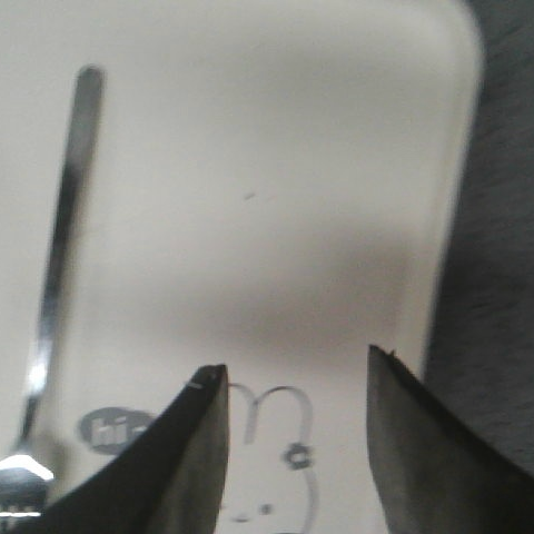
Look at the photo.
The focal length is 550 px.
- Please estimate how far the silver fork lies ahead of the gripper tips along its pointing axis.
- Around 5.5cm.
- wrist cam says up or down from the gripper's centerline for the silver fork?
- Down.
- need to line the fingers up with the silver fork, which way, left or right?
- Left.
